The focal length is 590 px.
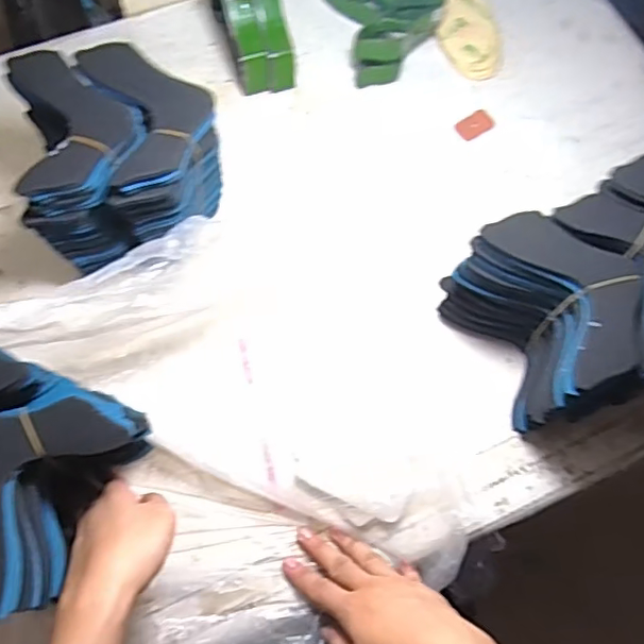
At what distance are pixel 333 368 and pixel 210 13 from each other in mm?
499

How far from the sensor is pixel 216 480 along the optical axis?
1.822ft

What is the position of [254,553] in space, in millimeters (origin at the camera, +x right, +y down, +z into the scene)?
(-62, 213, 538)

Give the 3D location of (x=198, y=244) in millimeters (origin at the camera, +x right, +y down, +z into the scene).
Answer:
(-125, -77, 596)

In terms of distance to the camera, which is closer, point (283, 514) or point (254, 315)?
point (283, 514)

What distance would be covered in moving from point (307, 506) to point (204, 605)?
12.5cm

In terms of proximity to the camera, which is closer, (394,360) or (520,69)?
(394,360)

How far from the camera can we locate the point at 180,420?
553 mm

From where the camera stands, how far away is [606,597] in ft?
5.230

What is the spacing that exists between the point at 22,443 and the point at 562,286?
434 mm

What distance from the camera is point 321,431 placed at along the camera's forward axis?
590 millimetres

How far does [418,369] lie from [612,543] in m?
1.352

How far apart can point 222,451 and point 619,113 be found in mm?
619

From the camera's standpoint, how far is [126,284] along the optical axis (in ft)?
1.668

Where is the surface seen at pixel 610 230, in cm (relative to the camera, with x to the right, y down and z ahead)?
(24.1, -7.6, 50.9)

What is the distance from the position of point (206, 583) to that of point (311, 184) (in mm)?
448

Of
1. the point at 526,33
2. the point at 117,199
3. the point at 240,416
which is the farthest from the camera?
the point at 526,33

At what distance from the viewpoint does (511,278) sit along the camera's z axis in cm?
51.2

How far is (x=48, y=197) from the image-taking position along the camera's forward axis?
1.643 feet

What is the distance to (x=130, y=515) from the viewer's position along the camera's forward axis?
428 mm

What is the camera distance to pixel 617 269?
50.3 centimetres

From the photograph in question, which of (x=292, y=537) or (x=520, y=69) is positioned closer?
(x=292, y=537)

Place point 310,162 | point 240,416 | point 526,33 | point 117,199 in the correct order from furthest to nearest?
point 526,33
point 310,162
point 240,416
point 117,199
